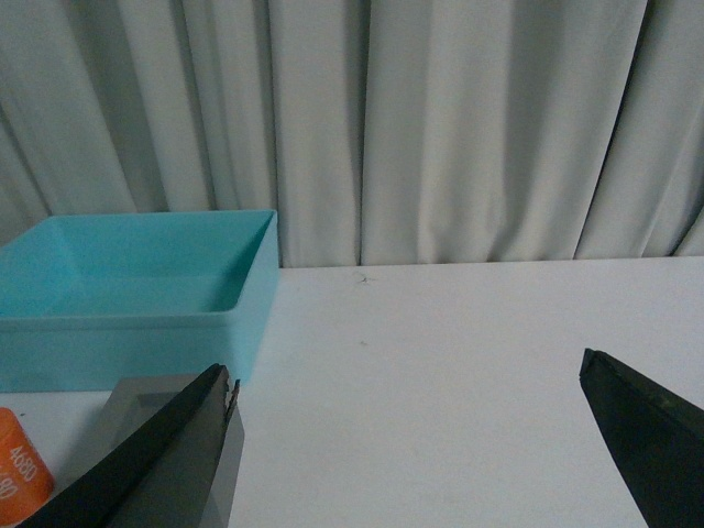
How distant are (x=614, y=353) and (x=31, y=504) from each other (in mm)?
573

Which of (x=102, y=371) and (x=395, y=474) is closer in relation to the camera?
(x=395, y=474)

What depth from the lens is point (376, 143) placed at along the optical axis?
545mm

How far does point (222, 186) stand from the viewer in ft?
1.892

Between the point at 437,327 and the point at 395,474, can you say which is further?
the point at 437,327

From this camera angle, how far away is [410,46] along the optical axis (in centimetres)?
48.4

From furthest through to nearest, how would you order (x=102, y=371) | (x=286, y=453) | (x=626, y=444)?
(x=102, y=371)
(x=286, y=453)
(x=626, y=444)

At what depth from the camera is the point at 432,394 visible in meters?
0.447

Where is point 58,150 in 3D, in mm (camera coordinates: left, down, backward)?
(370, -150, -547)

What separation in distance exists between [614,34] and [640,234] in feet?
0.966

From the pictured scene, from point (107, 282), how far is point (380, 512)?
503 millimetres

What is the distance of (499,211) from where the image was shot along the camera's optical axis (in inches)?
24.86

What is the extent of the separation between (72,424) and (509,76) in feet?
1.994

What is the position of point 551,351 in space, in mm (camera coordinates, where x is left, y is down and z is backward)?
(-226, 93, -495)

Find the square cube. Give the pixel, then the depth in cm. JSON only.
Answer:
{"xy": [138, 402], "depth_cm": 34.7}

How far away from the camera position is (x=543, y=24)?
19.24 inches

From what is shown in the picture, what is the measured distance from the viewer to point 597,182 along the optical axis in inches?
23.60

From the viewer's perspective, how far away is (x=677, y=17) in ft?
1.537
